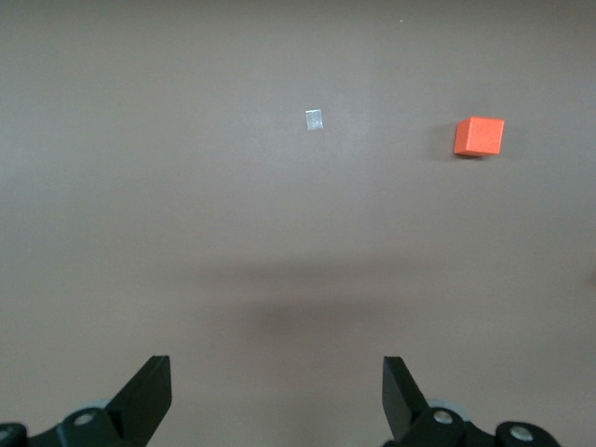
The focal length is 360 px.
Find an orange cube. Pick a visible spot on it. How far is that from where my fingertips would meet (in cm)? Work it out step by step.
Where the fingertips would meet: pixel (278, 364), depth ≈ 16.4 cm
Orange cube: pixel (479, 135), depth ≈ 52.6 cm
Forward = object depth - fingertip depth = 52.6 - 16.4 = 36.2 cm
Right of the fingertips ≈ 27.1 cm
Down from the fingertips ≈ -19.7 cm
Total distance = √(forward² + right² + down²) = √(36.2² + 27.1² + (-19.7)²) = 49.3 cm
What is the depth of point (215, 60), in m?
0.556
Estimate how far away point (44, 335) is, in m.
0.627
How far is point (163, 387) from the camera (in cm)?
14.4
